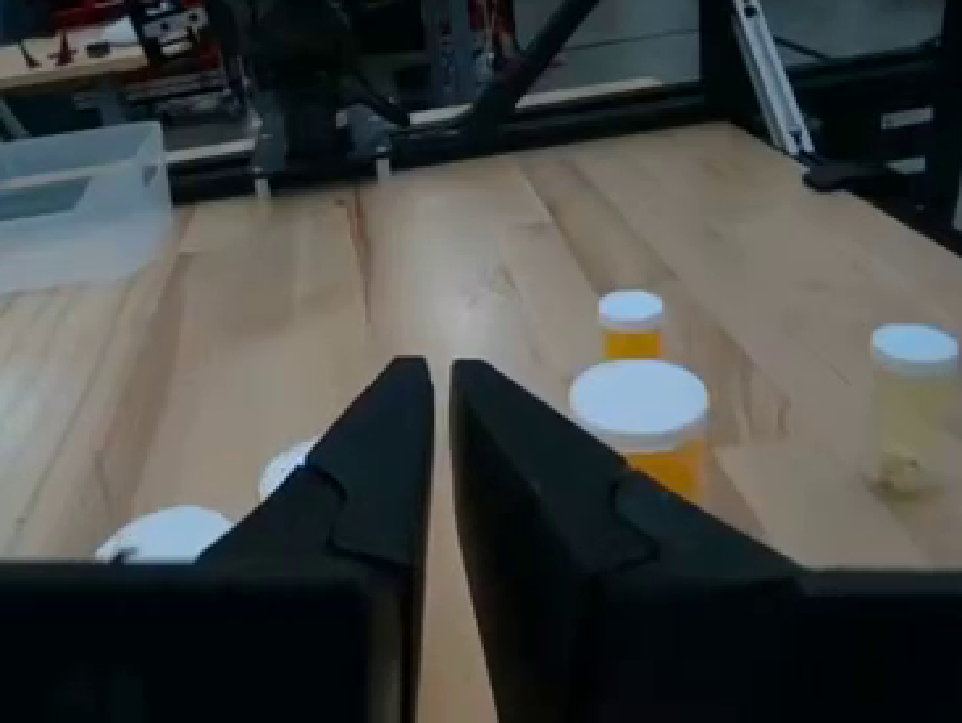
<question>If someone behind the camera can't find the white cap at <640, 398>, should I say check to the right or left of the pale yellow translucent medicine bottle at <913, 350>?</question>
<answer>Left</answer>
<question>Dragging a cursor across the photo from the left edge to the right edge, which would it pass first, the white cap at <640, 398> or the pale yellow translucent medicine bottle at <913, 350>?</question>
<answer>The white cap</answer>
